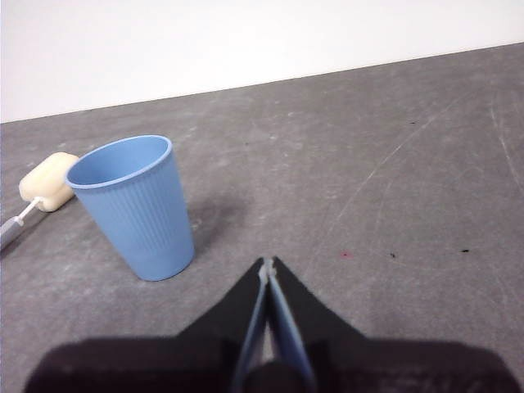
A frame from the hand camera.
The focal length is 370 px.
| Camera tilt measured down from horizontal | 32 degrees |
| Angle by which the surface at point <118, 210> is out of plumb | 6 degrees |
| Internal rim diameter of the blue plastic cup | 7 cm |
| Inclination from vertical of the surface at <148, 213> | 5 degrees |
